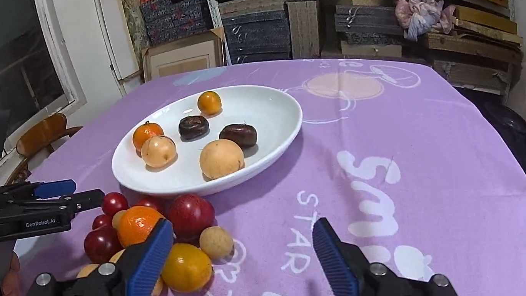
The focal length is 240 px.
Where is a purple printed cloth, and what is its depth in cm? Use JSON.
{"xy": [411, 176], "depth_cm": 20.3}
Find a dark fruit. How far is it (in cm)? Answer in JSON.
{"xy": [242, 135], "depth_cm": 25.8}
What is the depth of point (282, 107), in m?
0.321
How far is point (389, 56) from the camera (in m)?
1.003
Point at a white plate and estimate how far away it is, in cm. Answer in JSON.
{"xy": [268, 109], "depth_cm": 34.4}
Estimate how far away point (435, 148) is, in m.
0.225
